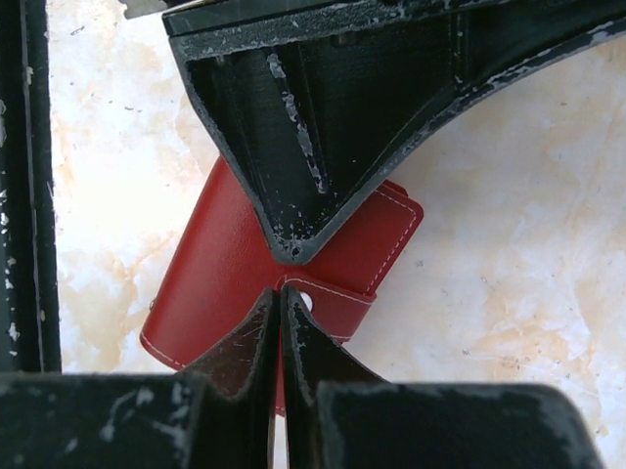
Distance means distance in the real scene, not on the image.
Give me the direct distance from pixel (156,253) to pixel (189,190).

0.032 metres.

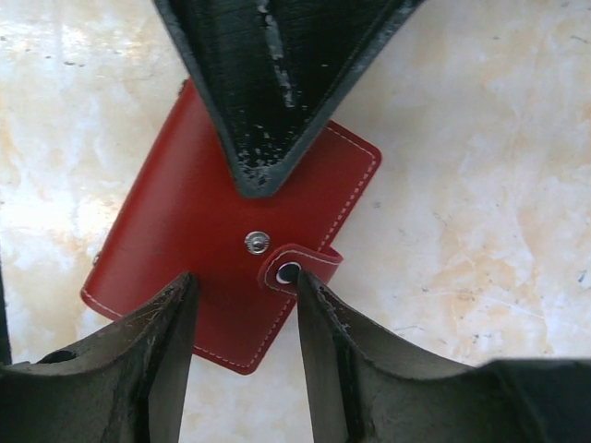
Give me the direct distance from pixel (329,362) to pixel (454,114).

0.129 metres.

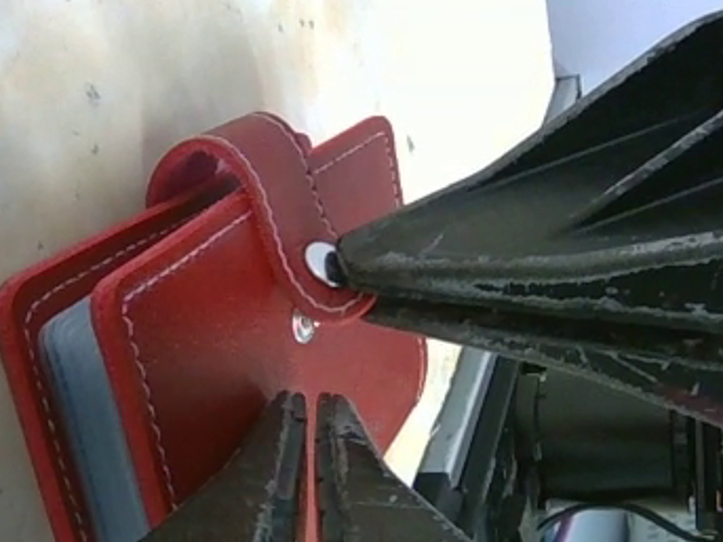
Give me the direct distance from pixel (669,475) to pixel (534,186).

0.233 metres.

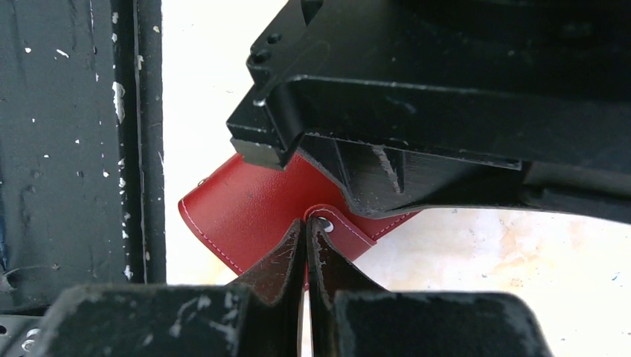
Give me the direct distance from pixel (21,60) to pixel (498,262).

0.263 metres.

